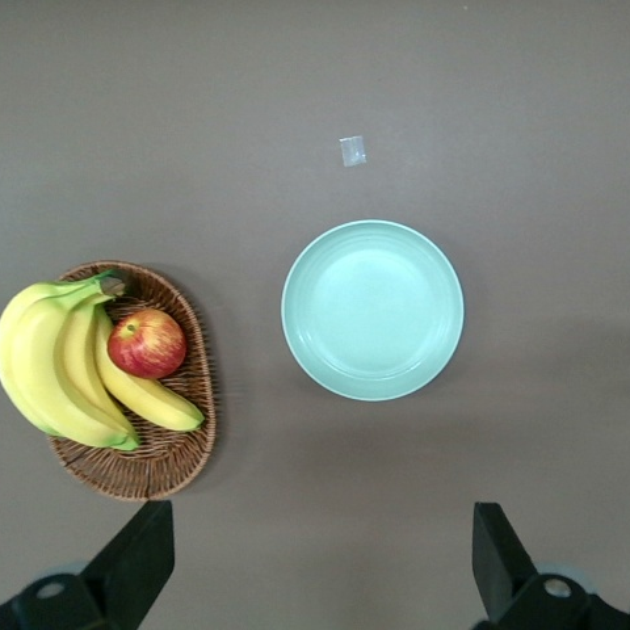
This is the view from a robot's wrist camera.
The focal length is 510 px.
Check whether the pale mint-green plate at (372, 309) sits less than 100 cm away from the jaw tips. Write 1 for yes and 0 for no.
1

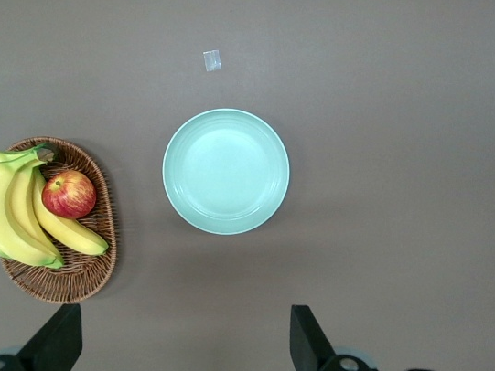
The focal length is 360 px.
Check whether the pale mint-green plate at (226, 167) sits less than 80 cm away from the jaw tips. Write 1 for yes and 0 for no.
1

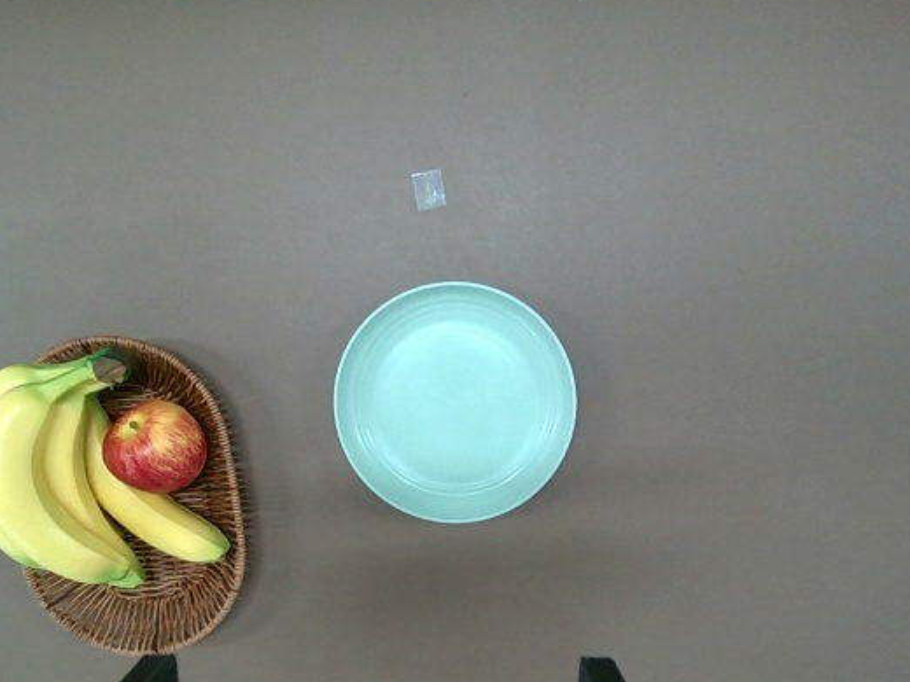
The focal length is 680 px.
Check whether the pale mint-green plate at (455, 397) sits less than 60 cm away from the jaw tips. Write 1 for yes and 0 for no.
1

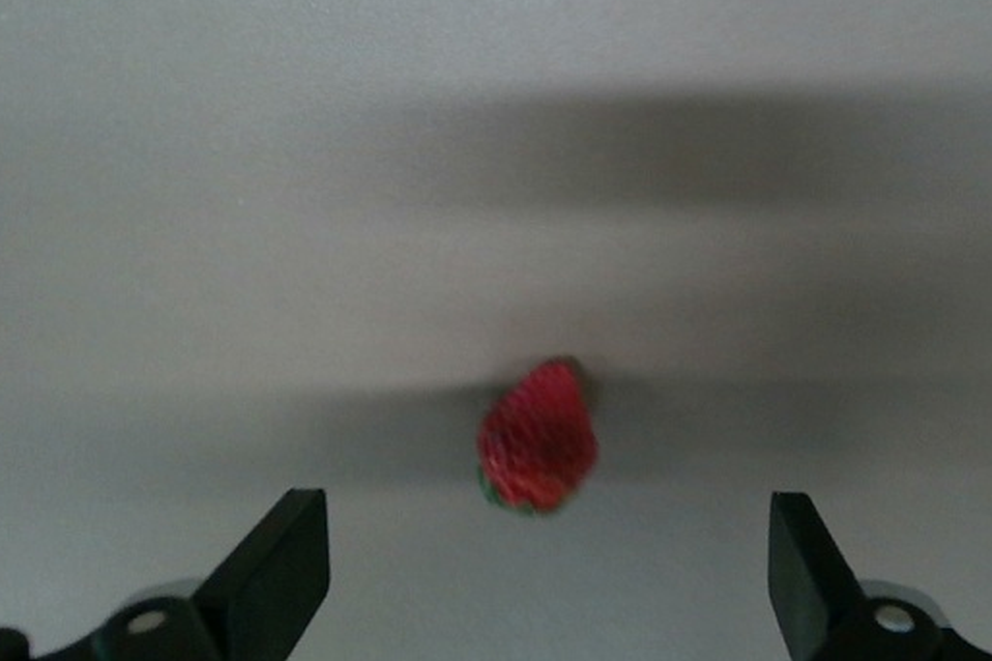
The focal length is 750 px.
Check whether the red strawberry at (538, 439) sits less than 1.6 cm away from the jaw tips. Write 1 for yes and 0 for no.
0

